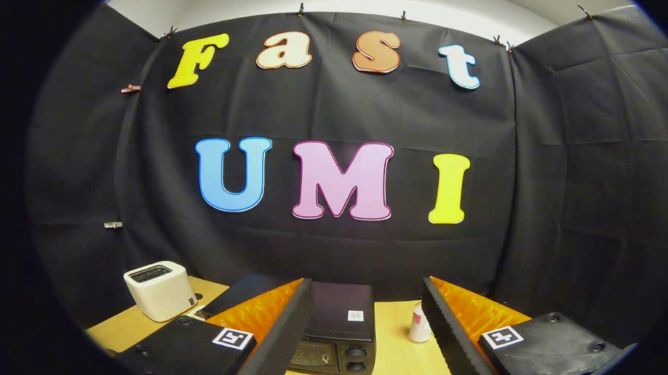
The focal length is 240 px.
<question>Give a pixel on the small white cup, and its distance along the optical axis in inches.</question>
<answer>(x=419, y=324), 18.5 inches</answer>
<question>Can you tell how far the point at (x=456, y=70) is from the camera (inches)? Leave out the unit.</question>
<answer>32.3</answer>
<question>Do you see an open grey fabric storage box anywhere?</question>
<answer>No.</answer>
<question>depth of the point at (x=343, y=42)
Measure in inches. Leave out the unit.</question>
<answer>32.6</answer>
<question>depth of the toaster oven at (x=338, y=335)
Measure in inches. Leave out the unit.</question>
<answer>12.9</answer>
